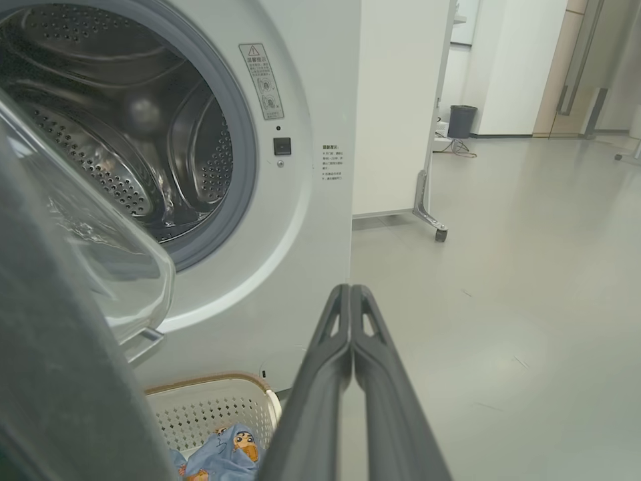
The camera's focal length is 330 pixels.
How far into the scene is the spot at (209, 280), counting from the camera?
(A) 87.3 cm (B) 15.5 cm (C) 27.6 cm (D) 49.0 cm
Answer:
(D)
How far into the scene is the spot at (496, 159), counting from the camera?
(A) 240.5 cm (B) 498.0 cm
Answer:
(A)
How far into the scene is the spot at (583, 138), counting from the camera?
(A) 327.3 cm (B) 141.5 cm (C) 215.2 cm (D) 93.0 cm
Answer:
(A)
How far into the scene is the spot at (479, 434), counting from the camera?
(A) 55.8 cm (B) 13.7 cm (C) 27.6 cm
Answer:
(A)
